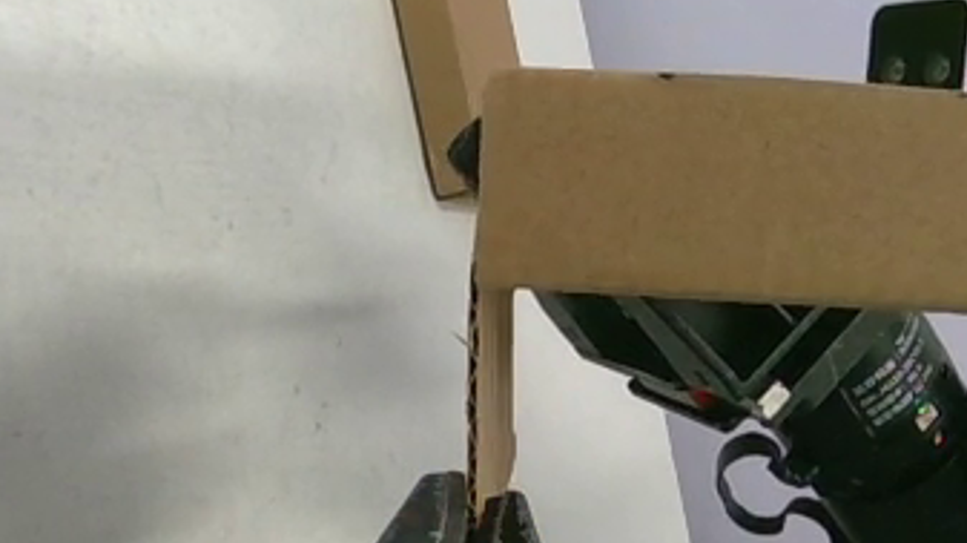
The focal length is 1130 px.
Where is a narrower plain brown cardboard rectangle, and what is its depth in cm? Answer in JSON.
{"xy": [704, 188], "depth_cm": 12.8}
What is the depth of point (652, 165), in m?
0.129
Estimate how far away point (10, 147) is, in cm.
31.8
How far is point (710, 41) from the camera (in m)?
0.841
